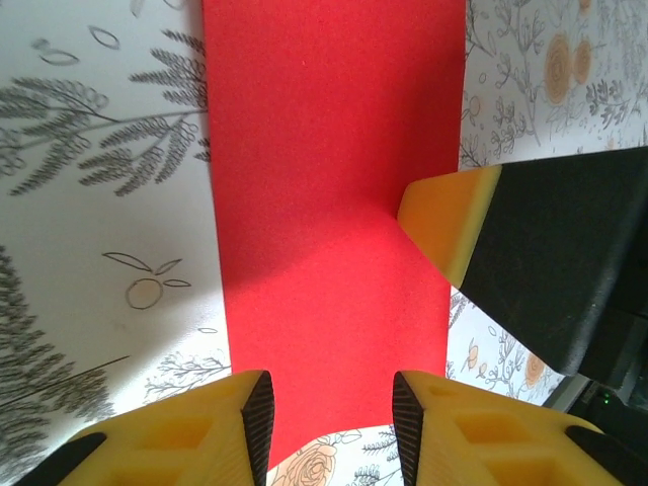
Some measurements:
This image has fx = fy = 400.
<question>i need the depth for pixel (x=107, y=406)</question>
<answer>approx. 97 millimetres</answer>
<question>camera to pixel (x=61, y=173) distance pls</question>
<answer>approx. 83 millimetres</answer>
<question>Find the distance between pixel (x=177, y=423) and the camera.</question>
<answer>approx. 70 millimetres</answer>
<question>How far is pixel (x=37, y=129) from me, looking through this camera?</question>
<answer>approx. 79 millimetres</answer>
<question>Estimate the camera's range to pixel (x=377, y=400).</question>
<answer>approx. 163 millimetres</answer>
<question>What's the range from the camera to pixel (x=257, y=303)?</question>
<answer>approx. 120 millimetres</answer>
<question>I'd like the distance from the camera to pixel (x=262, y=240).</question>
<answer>approx. 117 millimetres</answer>
